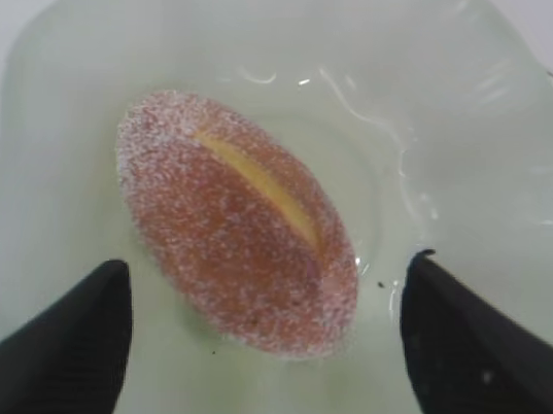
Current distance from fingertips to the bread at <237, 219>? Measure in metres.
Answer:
approximately 0.047 metres
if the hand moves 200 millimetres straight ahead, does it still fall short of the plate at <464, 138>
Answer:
no
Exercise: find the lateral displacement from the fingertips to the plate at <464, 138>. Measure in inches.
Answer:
3.4 inches to the right
